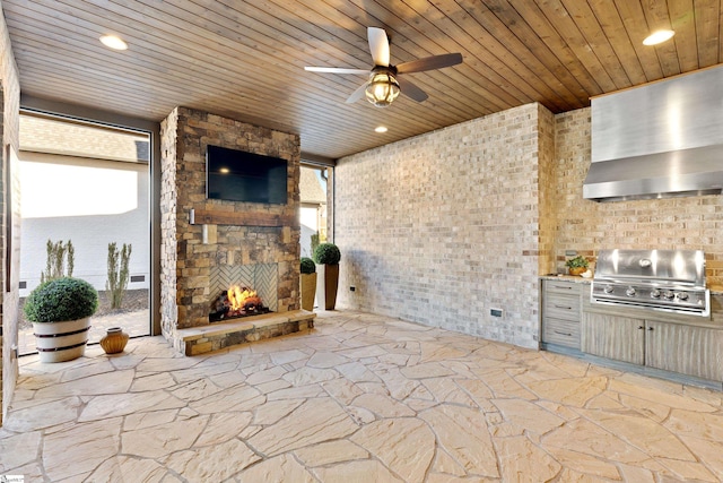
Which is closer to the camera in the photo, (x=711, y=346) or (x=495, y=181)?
(x=711, y=346)

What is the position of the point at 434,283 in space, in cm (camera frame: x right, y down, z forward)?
(115, 66, 534)

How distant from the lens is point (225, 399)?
2922 millimetres

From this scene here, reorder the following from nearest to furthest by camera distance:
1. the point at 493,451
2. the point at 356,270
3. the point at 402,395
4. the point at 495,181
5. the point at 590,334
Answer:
1. the point at 493,451
2. the point at 402,395
3. the point at 590,334
4. the point at 495,181
5. the point at 356,270

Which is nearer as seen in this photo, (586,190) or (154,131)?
(586,190)

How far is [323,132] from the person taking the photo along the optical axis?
5383 millimetres

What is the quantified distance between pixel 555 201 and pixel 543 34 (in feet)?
7.78

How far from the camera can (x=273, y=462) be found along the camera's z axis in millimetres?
2105

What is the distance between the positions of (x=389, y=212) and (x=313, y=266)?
1.70 metres

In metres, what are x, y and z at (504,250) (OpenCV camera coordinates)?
(1.92, 0.12, 4.54)

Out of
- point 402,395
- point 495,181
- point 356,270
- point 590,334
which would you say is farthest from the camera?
point 356,270

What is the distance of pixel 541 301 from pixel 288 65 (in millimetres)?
3976

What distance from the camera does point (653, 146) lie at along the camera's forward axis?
12.0ft

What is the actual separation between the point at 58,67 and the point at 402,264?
4.91 meters

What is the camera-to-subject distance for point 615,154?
389 cm

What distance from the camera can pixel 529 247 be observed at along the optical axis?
4297mm

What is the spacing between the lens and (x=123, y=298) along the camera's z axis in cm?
550

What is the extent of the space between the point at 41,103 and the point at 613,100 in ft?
21.9

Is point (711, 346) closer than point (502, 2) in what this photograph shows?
No

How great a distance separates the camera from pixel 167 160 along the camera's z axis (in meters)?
4.52

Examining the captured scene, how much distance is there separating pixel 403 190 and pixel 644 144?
3.18 m

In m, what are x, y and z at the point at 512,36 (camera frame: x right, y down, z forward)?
(1.27, -1.73, 2.85)

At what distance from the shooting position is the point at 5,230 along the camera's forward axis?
8.23 feet
